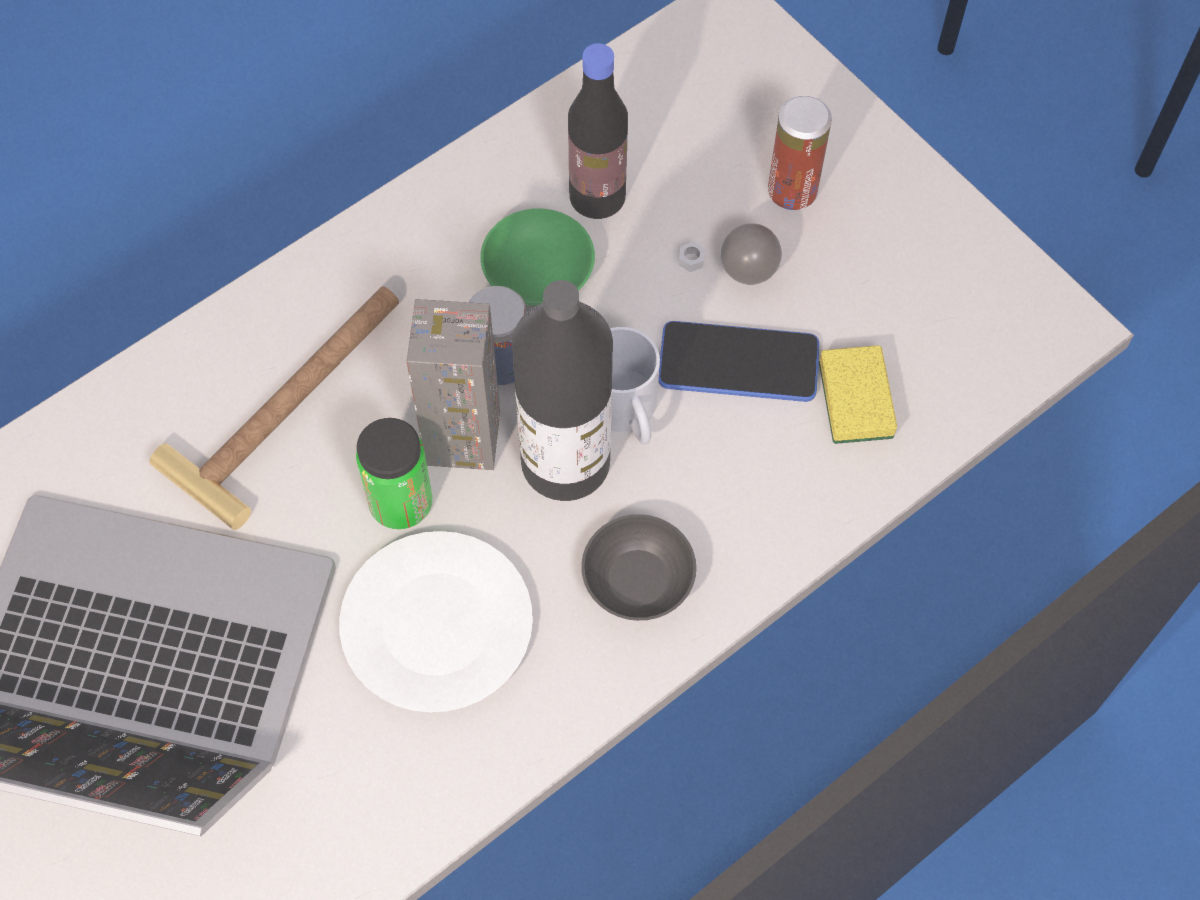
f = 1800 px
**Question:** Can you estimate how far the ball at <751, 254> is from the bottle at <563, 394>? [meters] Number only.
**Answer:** 0.35

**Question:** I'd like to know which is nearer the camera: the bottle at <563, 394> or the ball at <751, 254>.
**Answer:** bottle

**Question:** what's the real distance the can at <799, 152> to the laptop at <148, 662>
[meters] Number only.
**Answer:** 0.81

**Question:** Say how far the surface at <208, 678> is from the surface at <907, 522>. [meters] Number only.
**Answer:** 1.23

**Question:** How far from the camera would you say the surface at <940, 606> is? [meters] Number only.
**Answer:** 2.53

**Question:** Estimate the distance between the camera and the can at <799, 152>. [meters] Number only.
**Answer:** 1.81

